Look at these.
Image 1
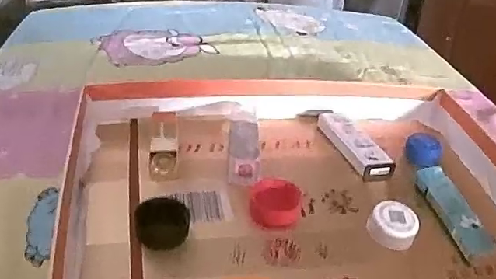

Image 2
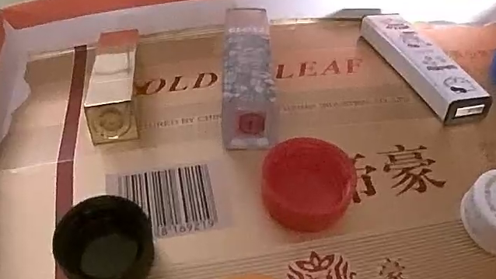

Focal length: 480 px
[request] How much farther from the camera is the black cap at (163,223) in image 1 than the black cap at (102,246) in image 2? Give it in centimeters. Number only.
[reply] 10.8
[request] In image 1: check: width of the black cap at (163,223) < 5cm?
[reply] yes
